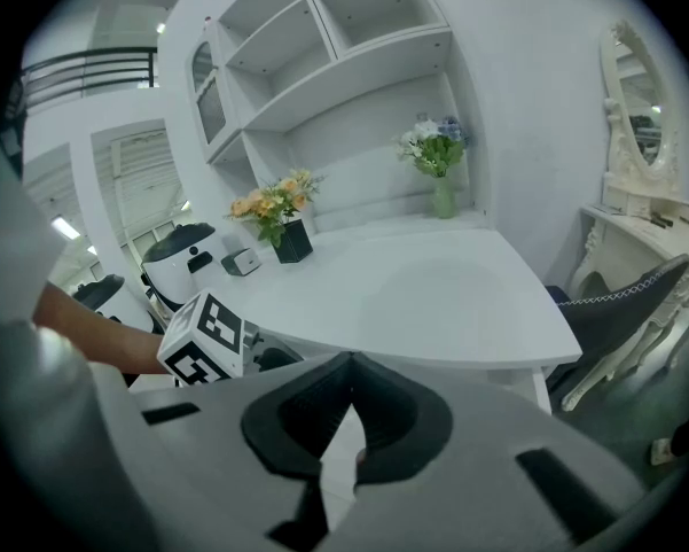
How far from the camera would you say the point at (410, 304) is?
=> 9.5 inches or so.
distance camera the point at (343, 321)
=> I'd say 10.1 inches.
Figure out whether the point at (353, 196) or the point at (479, 312) is nearer the camera.
=> That's the point at (479, 312).
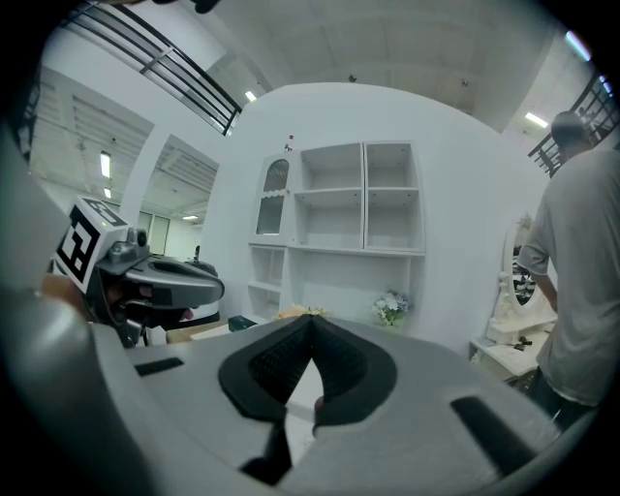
How far from the camera would you say the point at (252, 290) is?
=> 36.2 inches or so.
distance camera the point at (285, 172)
=> I'd say 35.2 inches.
Figure out whether the point at (205, 224) or the point at (250, 248) is nearer the camera.
=> That's the point at (250, 248).
